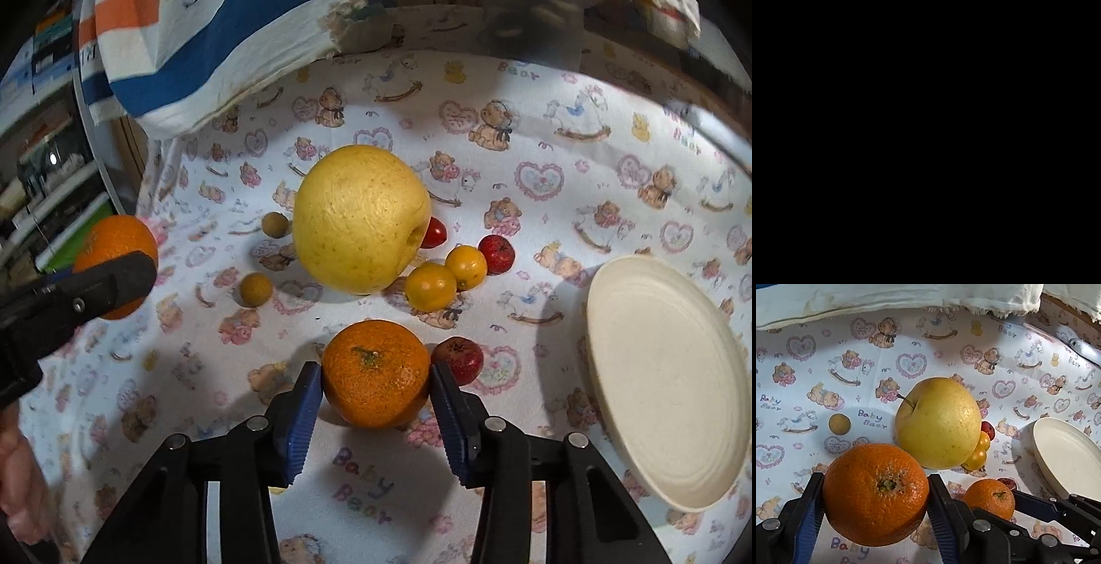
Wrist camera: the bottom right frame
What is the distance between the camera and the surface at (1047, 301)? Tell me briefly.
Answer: The depth of the surface at (1047, 301) is 382 millimetres.
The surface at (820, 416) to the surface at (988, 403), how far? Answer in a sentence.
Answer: The segment joining the surface at (820, 416) and the surface at (988, 403) has a length of 224 millimetres.
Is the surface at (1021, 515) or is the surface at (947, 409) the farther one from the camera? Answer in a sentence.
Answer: Of the surface at (1021, 515) and the surface at (947, 409), the one farther from the camera is the surface at (1021, 515).
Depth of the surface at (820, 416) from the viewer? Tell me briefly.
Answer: The depth at the surface at (820, 416) is 263 millimetres.
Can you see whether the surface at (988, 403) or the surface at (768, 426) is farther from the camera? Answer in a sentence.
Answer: Comparing the surface at (988, 403) with the surface at (768, 426), the object at greater depth is the surface at (988, 403).
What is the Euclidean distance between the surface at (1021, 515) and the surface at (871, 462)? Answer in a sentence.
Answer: Measured point to point, the surface at (1021, 515) and the surface at (871, 462) are 208 millimetres apart.
